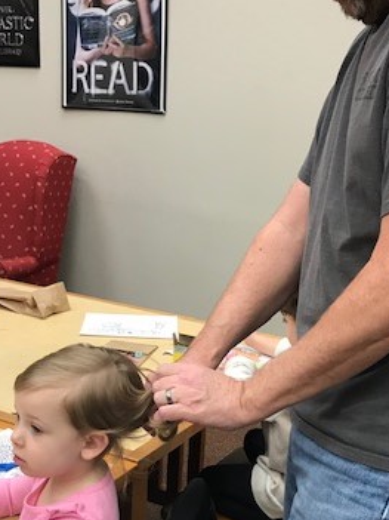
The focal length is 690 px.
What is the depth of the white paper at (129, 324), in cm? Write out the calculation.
Opposite edges: (81, 325), (178, 328)
Real size ≈ 28.9 cm
Apparent size = √((178 - 81)² + (328 - 325)²) = 97 px
Distance from the camera = focal length × real size / apparent size = 690 × 28.9 / 97 = 205.6 cm
